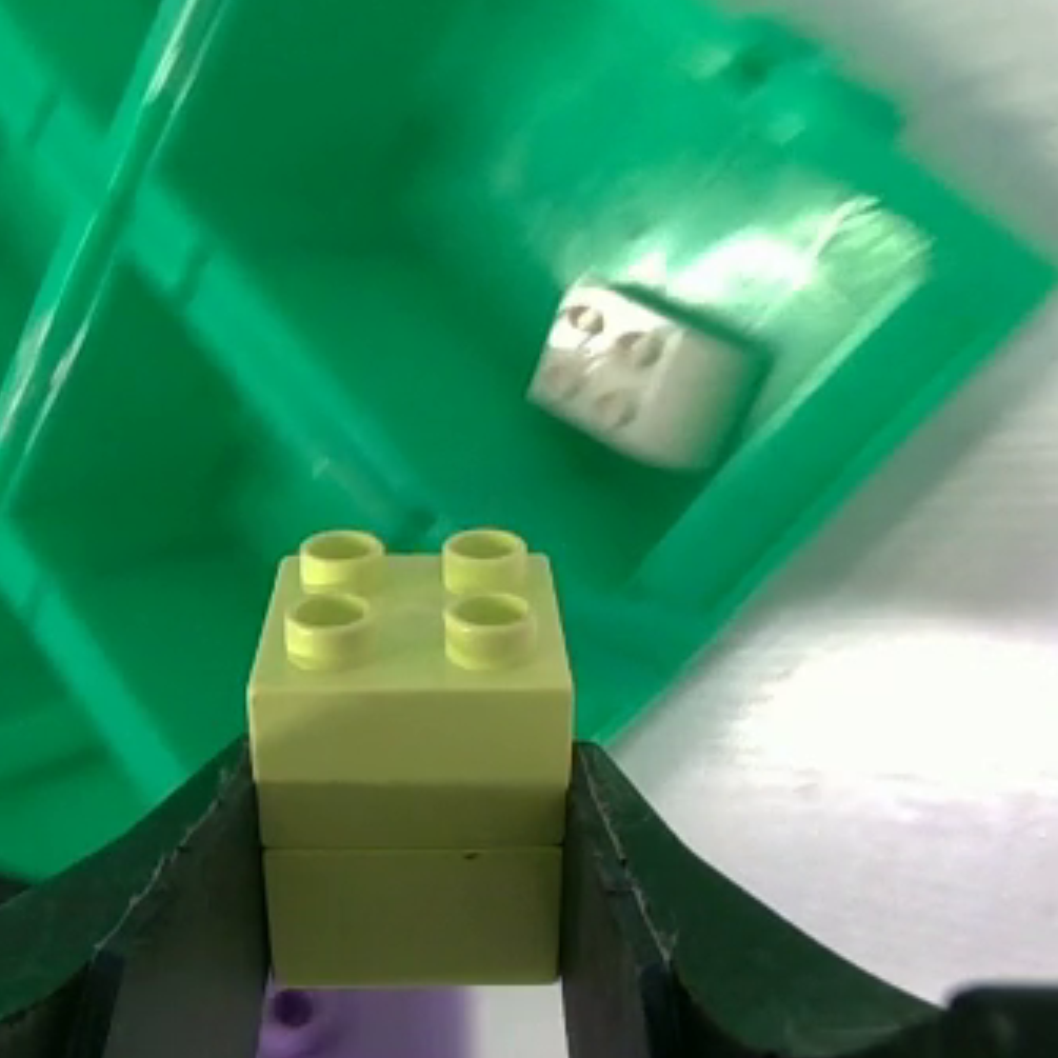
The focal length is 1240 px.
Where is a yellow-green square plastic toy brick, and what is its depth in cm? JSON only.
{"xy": [415, 680], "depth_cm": 12.3}
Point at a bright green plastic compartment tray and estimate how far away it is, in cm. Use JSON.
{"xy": [238, 178], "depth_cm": 31.9}
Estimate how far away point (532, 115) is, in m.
0.324
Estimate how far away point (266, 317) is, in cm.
29.0
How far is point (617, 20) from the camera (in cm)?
30.4
